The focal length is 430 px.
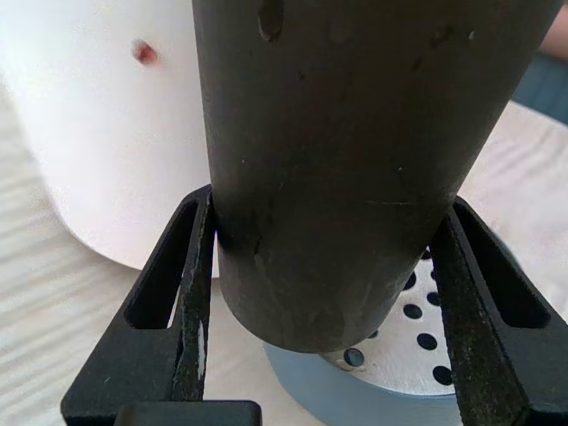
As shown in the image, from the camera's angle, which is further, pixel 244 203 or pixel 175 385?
pixel 244 203

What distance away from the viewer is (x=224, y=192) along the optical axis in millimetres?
105

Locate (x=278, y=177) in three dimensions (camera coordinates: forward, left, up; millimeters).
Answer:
(88, 1, 7)

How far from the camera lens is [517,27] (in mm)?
65

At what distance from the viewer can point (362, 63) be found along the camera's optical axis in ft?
0.216

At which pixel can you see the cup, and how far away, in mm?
[343, 127], 75 mm

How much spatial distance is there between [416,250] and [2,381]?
0.201 metres

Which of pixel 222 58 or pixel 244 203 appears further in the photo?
pixel 244 203

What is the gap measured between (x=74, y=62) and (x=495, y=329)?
14.6cm

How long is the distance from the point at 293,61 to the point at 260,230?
4.4cm

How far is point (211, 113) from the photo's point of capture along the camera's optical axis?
94 mm

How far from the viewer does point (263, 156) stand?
0.086 meters

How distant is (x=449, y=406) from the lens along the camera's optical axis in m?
0.159

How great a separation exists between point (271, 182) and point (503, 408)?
2.42 inches

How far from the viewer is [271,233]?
0.329ft

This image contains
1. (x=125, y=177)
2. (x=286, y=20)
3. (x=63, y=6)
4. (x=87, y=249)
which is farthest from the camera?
(x=87, y=249)

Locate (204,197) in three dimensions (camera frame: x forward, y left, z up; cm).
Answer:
(13.0, 2.4, 0.5)

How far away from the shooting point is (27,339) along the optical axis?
21.4cm

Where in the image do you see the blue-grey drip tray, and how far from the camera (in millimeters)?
(383, 395), 156 millimeters
